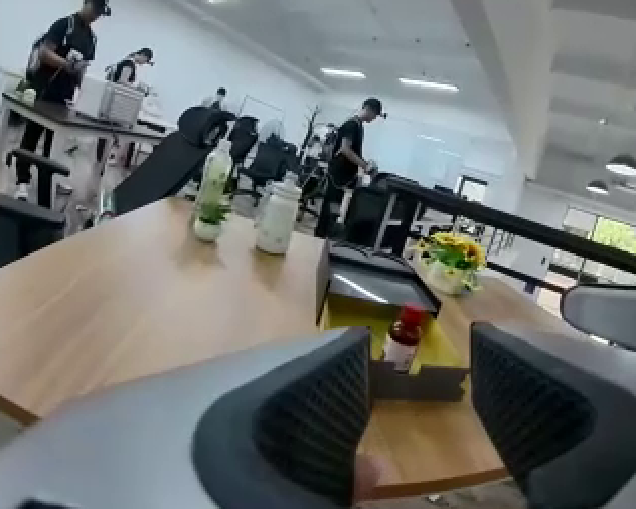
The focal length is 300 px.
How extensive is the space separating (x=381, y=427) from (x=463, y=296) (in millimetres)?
586

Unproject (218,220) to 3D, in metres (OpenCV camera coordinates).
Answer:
(-0.223, -0.070, 0.702)

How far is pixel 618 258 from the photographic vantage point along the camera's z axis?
766 mm

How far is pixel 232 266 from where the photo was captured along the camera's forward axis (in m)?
0.64

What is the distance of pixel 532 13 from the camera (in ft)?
5.69

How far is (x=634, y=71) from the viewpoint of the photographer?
2.15 m

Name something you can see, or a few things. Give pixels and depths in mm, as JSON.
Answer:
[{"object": "bottle", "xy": [407, 341], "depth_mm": 392}]

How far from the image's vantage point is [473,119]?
15.048 ft

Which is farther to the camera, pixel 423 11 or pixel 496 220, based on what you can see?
pixel 423 11

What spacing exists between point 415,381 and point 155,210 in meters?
0.70

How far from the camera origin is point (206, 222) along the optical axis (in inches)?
27.18

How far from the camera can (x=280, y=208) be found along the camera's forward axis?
72.3 cm

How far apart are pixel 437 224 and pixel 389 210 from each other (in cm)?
123.9

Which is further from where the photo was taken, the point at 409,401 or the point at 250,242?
the point at 250,242

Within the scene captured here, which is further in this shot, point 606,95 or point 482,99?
point 482,99

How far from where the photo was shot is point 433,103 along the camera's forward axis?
16.503 feet

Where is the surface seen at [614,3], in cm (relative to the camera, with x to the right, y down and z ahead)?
(292.6, -255.1, 141.3)

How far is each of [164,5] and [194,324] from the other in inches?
239.14
